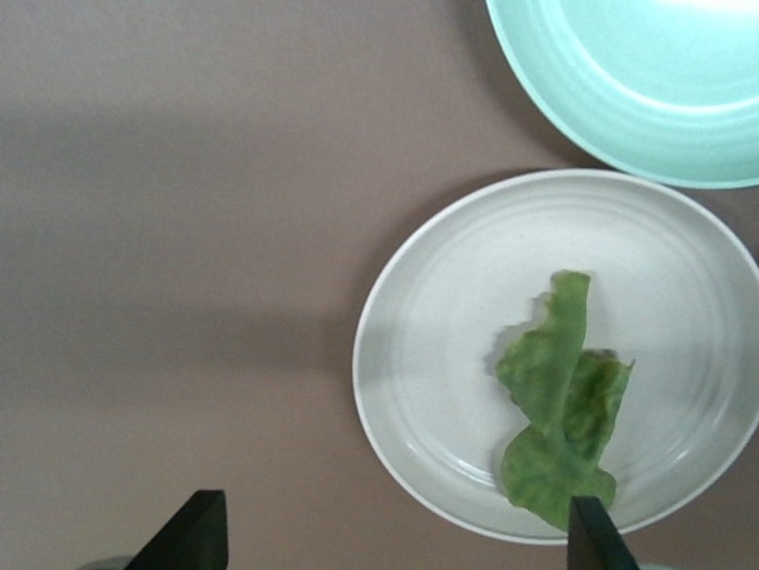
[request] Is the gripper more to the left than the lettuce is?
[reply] yes
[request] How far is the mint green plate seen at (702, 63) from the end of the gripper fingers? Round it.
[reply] 22 cm
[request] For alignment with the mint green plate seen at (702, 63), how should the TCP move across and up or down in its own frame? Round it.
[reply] right 12 cm; up 15 cm
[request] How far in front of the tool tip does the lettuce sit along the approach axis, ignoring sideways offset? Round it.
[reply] 10 cm
